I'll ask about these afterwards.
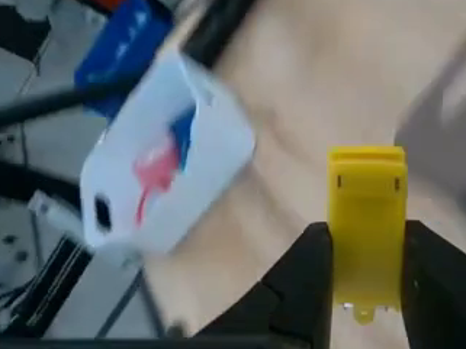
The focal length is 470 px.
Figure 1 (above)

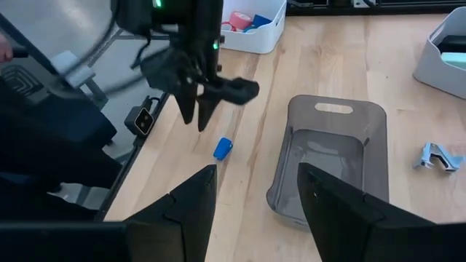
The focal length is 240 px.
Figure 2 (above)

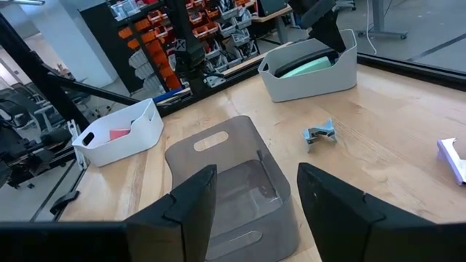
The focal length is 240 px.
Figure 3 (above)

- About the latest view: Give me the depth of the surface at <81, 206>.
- Maybe 47.3 centimeters.
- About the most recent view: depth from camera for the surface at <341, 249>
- Around 7.1 centimeters.
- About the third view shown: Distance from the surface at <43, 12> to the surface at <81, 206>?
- They're about 529.5 centimeters apart.
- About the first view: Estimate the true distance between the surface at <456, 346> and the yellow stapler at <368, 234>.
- Best guess: 3.3 centimeters.
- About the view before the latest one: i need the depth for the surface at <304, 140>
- About 42.3 centimeters.
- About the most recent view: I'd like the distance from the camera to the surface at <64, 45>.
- It's roughly 437.6 centimeters from the lens.
